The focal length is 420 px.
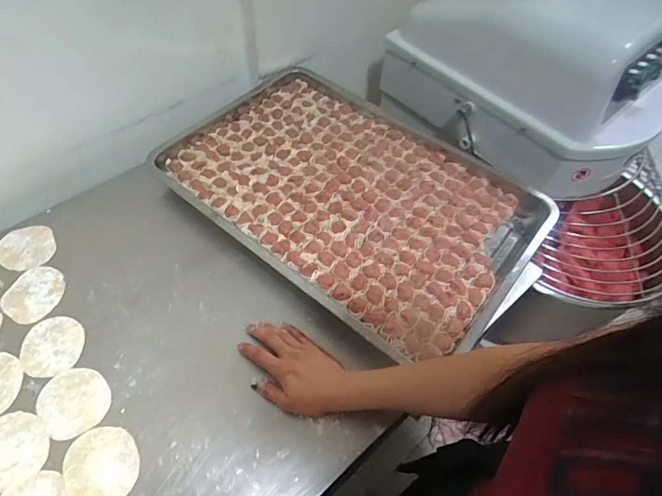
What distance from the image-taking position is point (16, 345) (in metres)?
0.55

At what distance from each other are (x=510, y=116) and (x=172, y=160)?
1.959 feet

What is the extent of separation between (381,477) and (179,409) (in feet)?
2.73

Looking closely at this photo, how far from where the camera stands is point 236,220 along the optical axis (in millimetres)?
644

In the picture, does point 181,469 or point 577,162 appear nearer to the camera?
point 181,469

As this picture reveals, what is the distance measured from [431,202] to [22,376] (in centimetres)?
61.8

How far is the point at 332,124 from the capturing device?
76.5cm

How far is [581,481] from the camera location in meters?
0.20

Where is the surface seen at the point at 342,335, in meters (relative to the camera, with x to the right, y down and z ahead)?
(0.017, 0.124, 0.587)

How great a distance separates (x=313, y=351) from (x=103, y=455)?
0.27 meters

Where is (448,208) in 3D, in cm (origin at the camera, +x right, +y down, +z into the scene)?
(18.8, -6.4, 66.6)

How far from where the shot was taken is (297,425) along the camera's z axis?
515 mm

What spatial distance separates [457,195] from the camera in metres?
0.68

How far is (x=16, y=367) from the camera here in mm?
535

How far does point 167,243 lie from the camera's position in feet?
2.11

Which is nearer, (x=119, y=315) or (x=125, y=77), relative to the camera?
(x=119, y=315)

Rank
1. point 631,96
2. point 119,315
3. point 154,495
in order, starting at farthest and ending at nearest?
point 631,96
point 119,315
point 154,495

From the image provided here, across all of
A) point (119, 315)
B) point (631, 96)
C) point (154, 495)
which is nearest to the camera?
point (154, 495)

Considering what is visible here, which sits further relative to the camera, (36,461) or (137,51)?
(137,51)

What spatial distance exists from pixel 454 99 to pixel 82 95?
662 mm

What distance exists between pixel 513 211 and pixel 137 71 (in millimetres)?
673

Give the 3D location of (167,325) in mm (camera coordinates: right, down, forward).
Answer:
(-226, 107, 576)

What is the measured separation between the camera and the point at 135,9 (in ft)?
2.10
